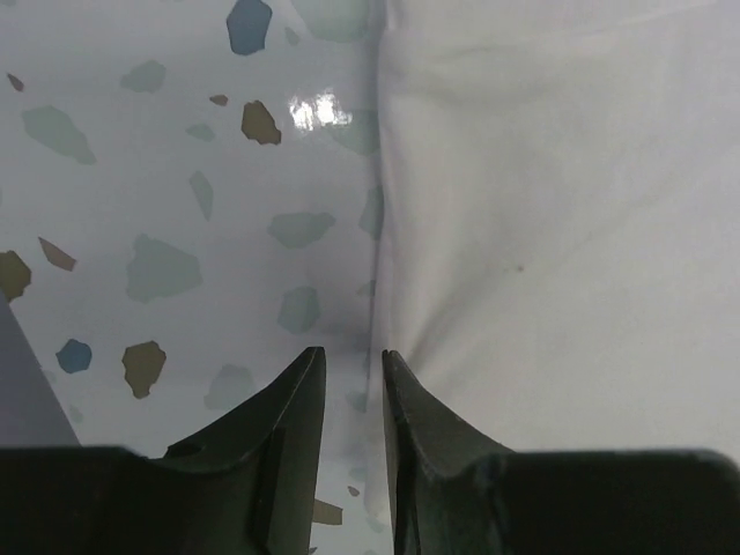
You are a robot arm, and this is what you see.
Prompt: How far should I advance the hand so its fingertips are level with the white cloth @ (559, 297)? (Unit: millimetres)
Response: Approximately 18 mm.

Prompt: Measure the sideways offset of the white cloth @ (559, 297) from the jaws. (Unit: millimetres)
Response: Should be 71 mm to the right.

